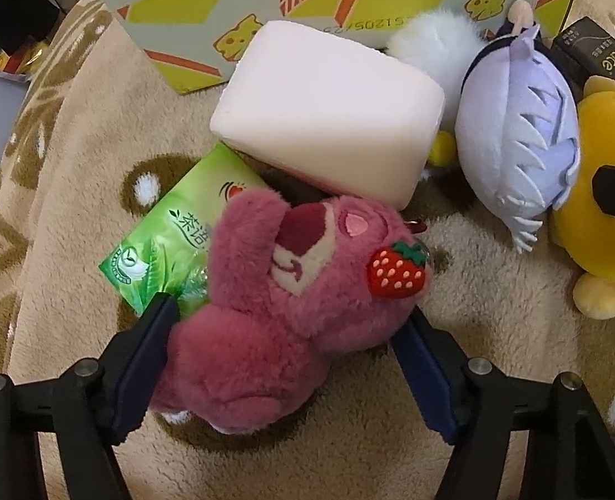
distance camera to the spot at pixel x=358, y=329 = 0.094 metres
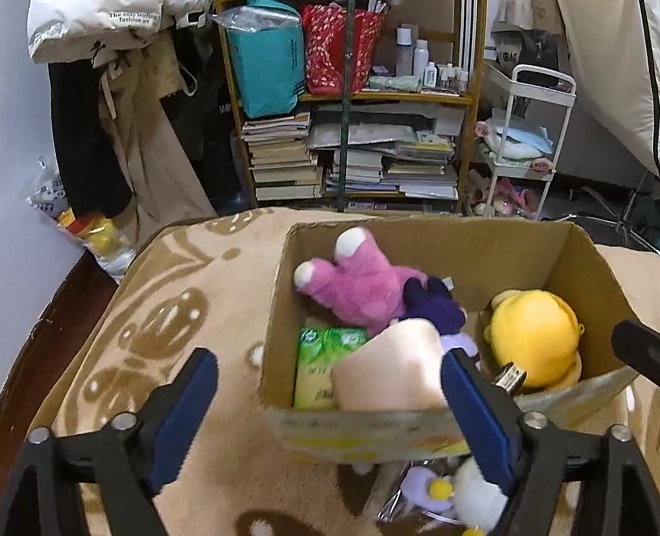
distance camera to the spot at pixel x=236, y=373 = 0.268 metres
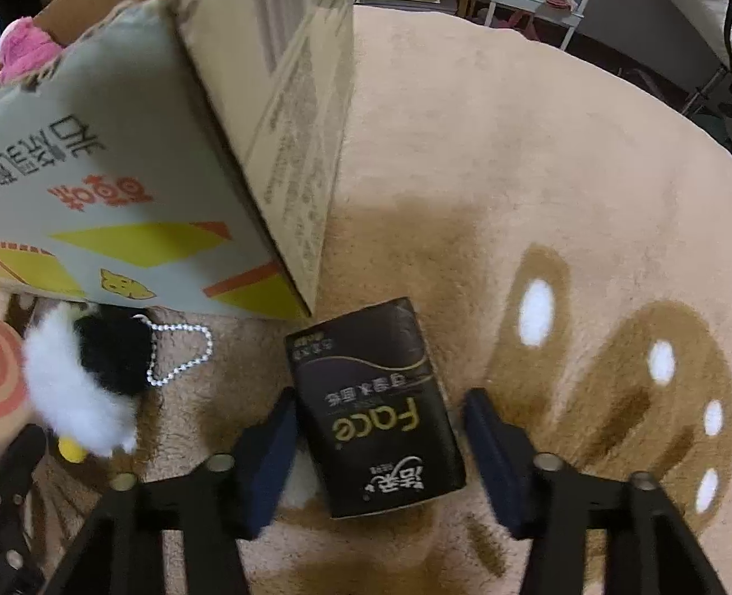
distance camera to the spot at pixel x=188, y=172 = 0.044 metres
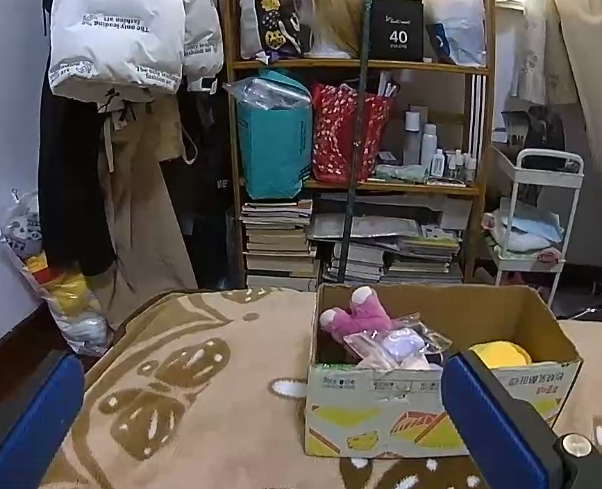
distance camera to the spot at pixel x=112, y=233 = 1.053 metres
